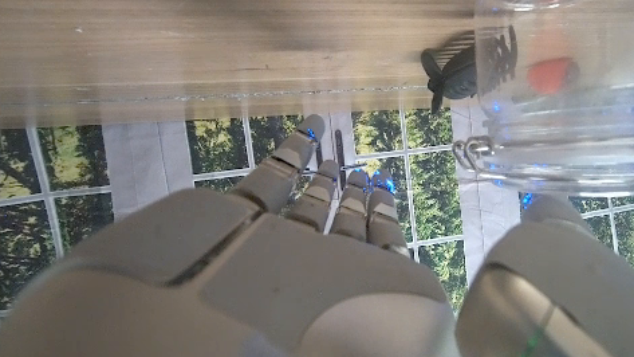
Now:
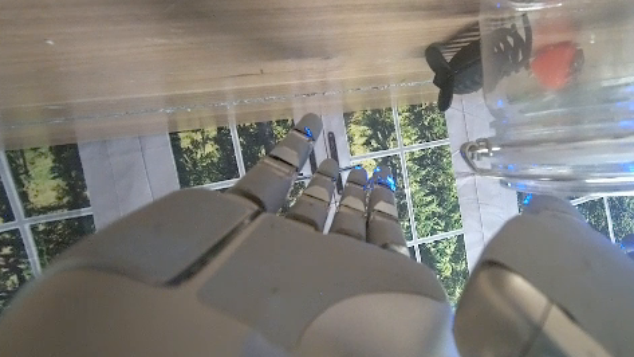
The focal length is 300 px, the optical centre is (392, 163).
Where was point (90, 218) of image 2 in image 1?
[108, 195]
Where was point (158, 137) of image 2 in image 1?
[175, 124]
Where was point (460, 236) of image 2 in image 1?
[460, 242]
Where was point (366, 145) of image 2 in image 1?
[372, 145]
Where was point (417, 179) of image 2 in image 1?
[420, 181]
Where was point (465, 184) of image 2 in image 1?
[468, 190]
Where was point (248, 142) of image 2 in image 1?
[259, 135]
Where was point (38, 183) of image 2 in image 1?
[64, 159]
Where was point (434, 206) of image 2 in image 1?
[436, 209]
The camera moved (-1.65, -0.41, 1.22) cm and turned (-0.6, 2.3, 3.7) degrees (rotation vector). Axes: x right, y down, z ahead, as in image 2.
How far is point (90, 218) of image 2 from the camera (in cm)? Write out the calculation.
In image 1: (108, 195)
Lens distortion: small
Without the rotation = (108, 195) rotated by (0.6, -2.3, -3.7) degrees = (87, 212)
Disparity in y = 212 - 218 = -6 px, too small to triangulate
Estimated depth ≈ 56.2 cm
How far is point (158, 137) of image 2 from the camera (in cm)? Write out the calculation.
In image 1: (175, 124)
Lens distortion: small
Without the rotation = (175, 124) rotated by (0.6, -2.3, -3.7) degrees = (154, 134)
Disparity in x = 154 - 158 = -4 px, too small to triangulate
Estimated depth ≈ 56.9 cm
